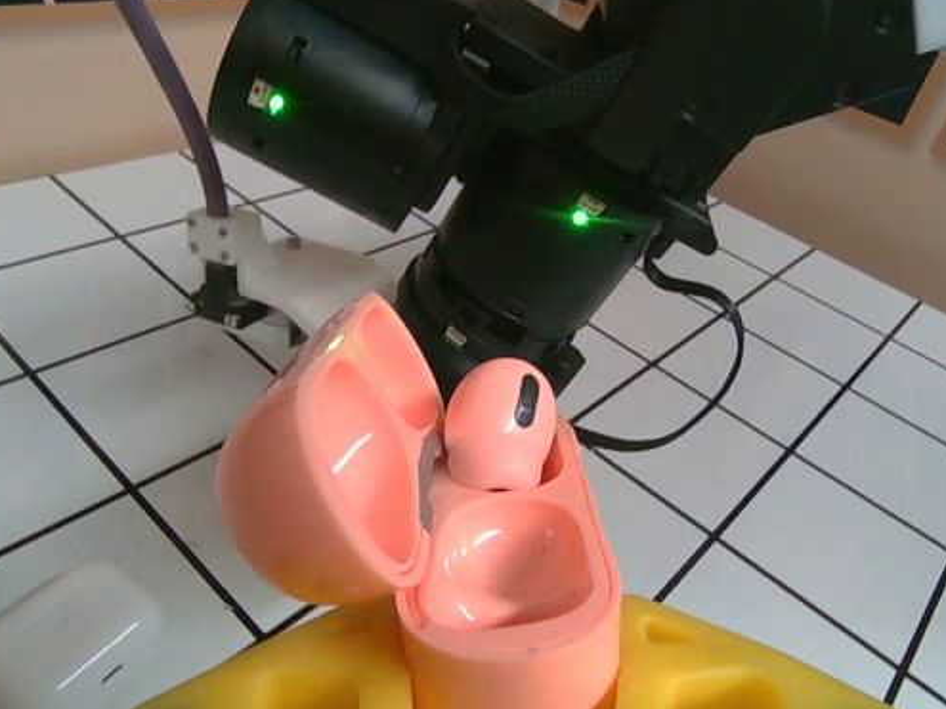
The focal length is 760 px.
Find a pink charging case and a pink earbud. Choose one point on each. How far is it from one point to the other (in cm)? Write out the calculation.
Pink charging case: at (507, 606), depth ~ 7.5 cm
Pink earbud: at (501, 429), depth ~ 9.4 cm
Offset across the image ~ 1.6 cm
Depth offset = 9.4 - 7.5 = 1.9 cm
Straight-line distance = sqrt(offset across the image**2 + depth offset**2) = sqrt(1.6**2 + 1.9**2) = 2.5 cm
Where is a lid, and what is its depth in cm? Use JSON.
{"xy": [316, 453], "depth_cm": 6.2}
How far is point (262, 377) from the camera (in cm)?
41.5
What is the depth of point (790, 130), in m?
0.730
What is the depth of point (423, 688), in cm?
6.8
